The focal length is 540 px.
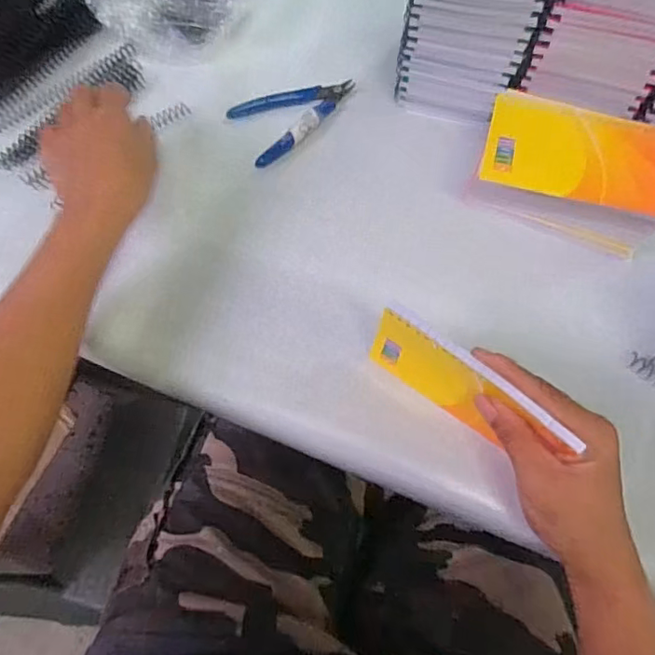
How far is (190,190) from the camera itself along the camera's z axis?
0.451 m

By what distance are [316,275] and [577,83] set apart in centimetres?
24.9

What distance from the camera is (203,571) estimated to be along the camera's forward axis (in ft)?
1.484

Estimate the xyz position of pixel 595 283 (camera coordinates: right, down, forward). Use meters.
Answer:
(0.203, -0.036, 0.424)

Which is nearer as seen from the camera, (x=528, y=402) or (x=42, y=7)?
(x=528, y=402)

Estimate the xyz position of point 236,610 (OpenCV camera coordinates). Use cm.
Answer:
(-6.9, 20.8, 42.4)

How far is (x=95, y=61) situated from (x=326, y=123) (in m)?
0.245

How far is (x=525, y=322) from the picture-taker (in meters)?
0.420

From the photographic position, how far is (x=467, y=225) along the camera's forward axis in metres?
0.437

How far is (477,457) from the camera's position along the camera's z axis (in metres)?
0.379

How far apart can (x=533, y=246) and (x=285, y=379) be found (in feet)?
0.717

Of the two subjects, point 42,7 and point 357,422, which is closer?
point 357,422

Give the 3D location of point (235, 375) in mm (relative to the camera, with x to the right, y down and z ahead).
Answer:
(-69, 34, 401)

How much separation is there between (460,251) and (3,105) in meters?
0.447

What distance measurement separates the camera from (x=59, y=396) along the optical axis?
0.353 meters

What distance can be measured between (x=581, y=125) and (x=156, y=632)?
49.4 centimetres

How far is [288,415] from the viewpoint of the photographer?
39.4 centimetres

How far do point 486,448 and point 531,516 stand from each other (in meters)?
0.055

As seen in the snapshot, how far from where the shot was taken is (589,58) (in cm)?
38.9

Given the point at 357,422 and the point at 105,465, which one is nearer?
the point at 357,422

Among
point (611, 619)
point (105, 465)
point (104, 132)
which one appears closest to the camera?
point (611, 619)

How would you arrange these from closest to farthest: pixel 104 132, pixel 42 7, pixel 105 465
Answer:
1. pixel 104 132
2. pixel 42 7
3. pixel 105 465

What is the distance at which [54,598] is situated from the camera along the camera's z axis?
0.906 m
